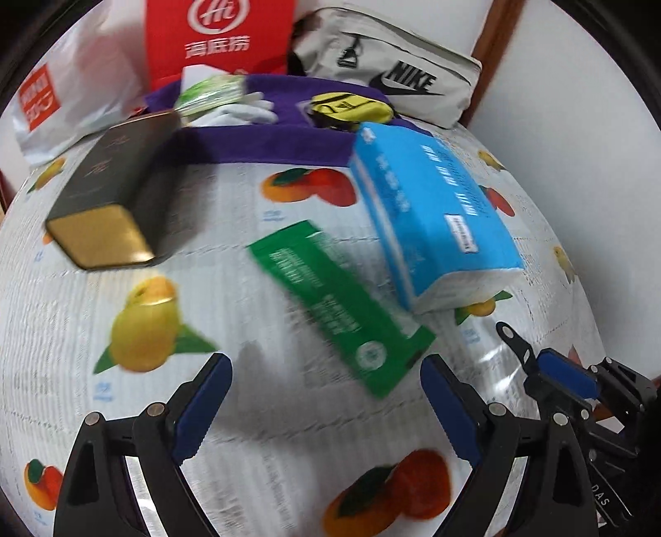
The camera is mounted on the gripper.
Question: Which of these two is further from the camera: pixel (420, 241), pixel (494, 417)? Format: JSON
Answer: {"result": "pixel (420, 241)"}

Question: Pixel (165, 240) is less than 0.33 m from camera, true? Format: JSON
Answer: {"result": true}

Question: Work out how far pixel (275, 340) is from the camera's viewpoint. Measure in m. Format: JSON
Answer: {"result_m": 0.139}

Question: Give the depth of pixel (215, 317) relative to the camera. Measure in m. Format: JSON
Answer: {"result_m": 0.138}

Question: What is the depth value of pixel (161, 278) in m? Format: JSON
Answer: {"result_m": 0.142}

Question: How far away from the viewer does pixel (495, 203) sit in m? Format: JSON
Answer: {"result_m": 0.272}

